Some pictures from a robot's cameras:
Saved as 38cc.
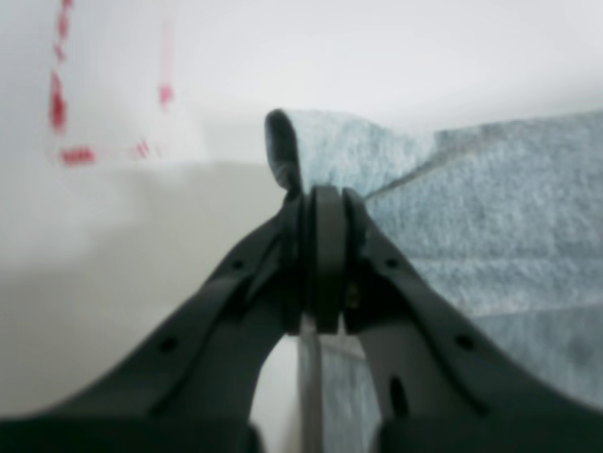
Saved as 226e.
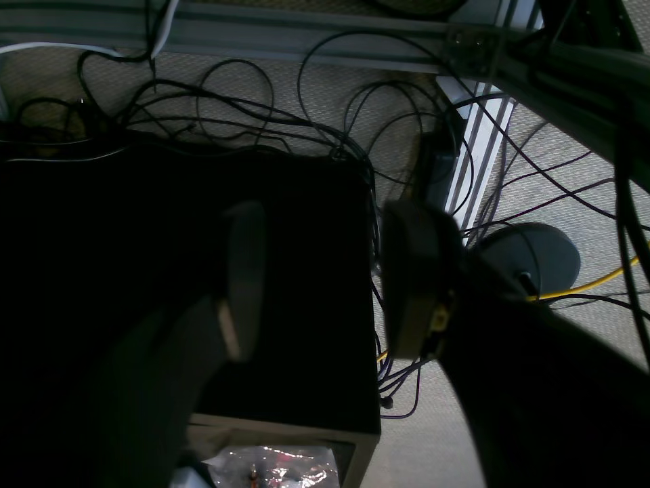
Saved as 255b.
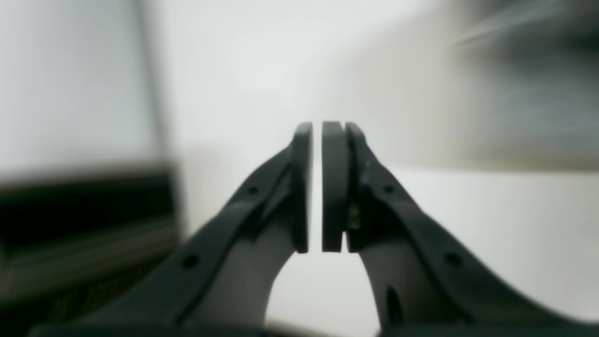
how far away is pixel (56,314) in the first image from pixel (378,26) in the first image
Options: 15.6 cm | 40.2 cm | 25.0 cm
25.0 cm
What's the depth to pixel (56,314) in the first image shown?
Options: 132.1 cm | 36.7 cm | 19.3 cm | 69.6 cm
19.3 cm
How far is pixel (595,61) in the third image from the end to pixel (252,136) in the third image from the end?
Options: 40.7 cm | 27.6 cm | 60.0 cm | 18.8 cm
18.8 cm
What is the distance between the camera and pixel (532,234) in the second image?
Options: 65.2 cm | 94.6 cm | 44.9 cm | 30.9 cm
65.2 cm
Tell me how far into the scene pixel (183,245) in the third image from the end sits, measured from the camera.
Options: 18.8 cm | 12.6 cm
18.8 cm
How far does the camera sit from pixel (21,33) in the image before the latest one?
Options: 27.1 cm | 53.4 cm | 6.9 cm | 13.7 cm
53.4 cm
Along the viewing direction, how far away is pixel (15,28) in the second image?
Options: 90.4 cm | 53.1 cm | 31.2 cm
53.1 cm
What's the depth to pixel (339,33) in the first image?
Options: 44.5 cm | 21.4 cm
21.4 cm
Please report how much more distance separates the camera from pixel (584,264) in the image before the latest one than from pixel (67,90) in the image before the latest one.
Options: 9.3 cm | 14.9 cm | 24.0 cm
9.3 cm
